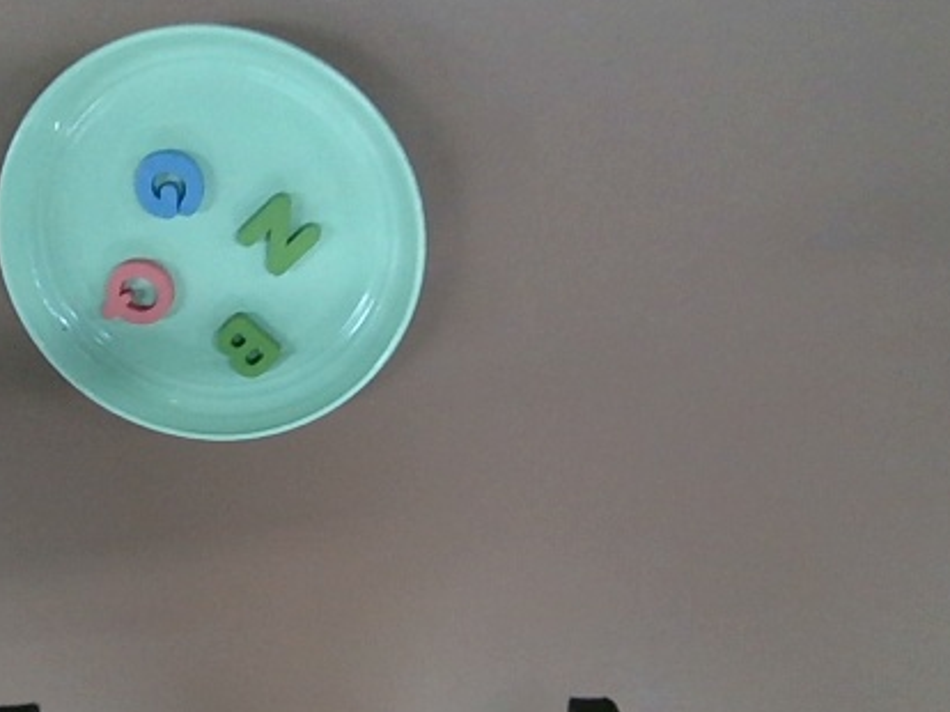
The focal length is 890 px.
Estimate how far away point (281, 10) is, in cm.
39.2
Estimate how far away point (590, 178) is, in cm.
42.8
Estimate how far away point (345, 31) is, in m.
0.396
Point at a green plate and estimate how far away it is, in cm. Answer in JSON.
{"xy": [297, 157], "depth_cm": 41.6}
